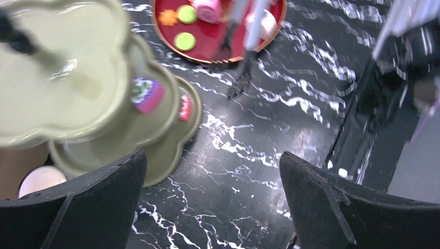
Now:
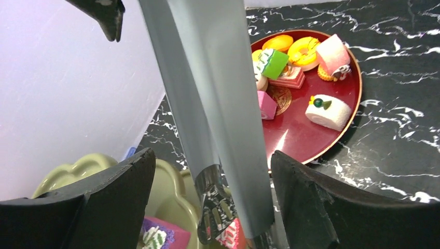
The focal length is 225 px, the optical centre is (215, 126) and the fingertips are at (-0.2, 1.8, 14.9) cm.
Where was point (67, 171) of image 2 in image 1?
[41, 2]
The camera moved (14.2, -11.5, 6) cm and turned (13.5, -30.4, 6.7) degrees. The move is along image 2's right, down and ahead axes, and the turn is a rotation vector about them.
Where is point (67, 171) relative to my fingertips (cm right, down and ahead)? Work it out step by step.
In image 1: (41, 2)
Lens distortion: small
Corrected for the turn = (41, 2) rotated by (-13.5, 30.4, -6.7) degrees = (186, 91)
Parallax in x = 186 - 67 = 119 px
Pixels from centre = 186 - 215 = -29 px
Depth = (focal length * move right - pixels from centre * move ahead) / parallax = (225 * 14.2 - (-29) * 6) / 119 = (3195 - (-174)) / 119 = 3369 / 119 = 28.3 cm
Right of the camera ~ -19.0 cm
Down from the camera ~ 5.8 cm
From the fingertips = (right, down, depth) - fingertips = (-19.0, 5.8, 28.3) - (-0.2, 1.8, 14.9) = (-18.8, 4.0, 13.4) cm
Between the fingers? no
